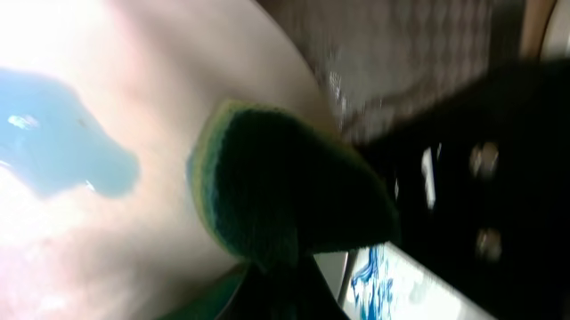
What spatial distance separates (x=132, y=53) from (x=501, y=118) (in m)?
0.099

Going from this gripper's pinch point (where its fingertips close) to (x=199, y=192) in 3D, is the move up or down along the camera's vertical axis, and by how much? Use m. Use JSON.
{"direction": "up", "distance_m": 0.022}

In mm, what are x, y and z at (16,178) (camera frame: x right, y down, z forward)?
(-73, 5, 77)

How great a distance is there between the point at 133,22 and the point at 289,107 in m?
0.063

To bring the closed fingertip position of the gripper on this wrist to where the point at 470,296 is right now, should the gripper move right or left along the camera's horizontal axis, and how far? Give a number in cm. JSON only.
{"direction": "right", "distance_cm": 4.9}

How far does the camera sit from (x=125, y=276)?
0.320ft

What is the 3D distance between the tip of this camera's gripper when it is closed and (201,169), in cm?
4.4

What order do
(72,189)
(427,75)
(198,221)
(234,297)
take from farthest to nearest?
(427,75) → (198,221) → (72,189) → (234,297)

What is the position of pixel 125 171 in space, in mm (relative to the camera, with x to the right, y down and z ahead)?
(-51, 3, 92)

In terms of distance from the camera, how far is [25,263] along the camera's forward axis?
0.082 meters

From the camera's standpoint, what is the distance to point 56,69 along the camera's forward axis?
7.8 centimetres

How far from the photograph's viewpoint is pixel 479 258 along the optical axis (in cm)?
7.2

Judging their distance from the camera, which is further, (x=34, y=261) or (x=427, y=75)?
(x=427, y=75)

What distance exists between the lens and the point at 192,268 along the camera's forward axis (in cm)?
11.1

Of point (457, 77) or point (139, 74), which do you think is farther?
point (457, 77)

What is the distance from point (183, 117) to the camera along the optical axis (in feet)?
0.325

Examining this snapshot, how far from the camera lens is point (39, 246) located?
0.271ft

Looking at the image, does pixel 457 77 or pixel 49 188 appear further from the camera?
pixel 457 77

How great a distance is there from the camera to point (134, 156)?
3.64 inches

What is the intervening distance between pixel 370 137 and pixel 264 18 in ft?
0.272

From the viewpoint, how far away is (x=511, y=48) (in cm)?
23.6

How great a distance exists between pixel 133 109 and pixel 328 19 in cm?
8.9

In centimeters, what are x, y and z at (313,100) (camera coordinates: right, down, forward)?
(1.2, -2.7, 12.9)

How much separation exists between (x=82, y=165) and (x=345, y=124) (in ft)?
0.356

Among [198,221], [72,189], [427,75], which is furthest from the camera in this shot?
[427,75]

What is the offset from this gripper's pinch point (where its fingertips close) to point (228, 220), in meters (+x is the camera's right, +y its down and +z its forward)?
(-0.021, -0.011, 0.015)
